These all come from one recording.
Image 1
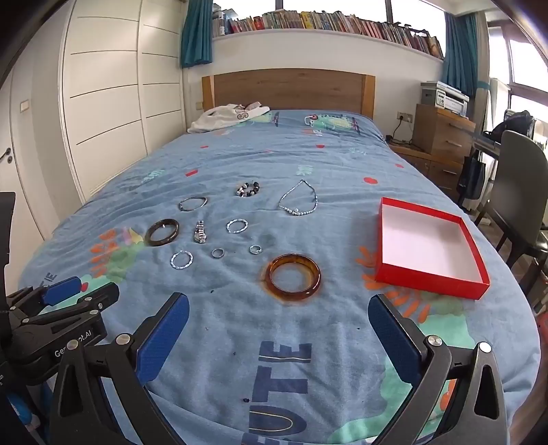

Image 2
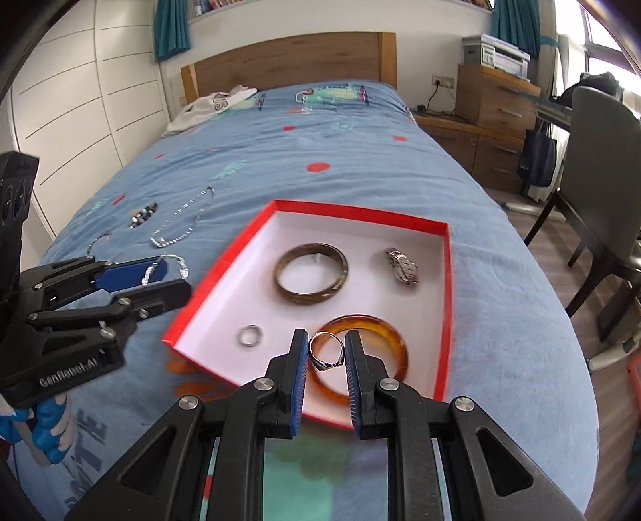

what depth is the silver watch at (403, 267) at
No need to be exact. About 226 mm.
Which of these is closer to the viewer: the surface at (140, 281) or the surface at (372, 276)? The surface at (140, 281).
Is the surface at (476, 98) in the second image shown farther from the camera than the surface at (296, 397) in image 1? Yes.
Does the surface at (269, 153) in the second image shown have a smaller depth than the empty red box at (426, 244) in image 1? No.
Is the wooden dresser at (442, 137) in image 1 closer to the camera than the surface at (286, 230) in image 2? No.
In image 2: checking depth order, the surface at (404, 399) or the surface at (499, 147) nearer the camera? The surface at (404, 399).
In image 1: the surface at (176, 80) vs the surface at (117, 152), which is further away The surface at (176, 80).
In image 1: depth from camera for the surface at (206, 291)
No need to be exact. About 273 mm.
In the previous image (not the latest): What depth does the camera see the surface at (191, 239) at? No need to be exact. About 363 mm.
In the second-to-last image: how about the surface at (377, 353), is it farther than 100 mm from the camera Yes.
